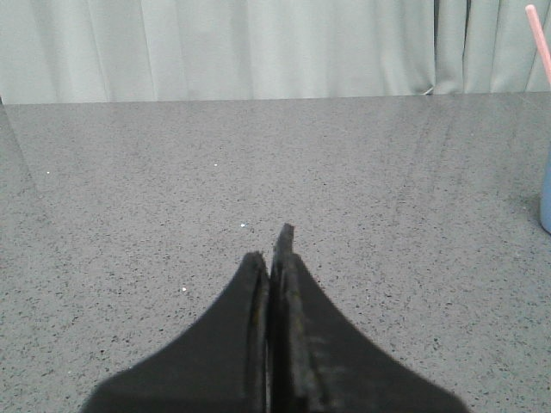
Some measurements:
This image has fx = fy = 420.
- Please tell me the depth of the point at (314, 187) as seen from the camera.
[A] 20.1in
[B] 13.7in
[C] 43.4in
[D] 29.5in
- [A] 20.1in
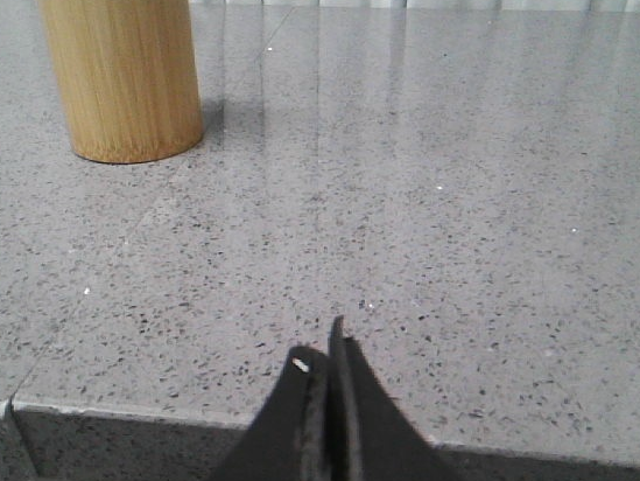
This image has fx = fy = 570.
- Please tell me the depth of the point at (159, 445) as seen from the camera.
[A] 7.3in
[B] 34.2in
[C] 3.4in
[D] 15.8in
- [A] 7.3in
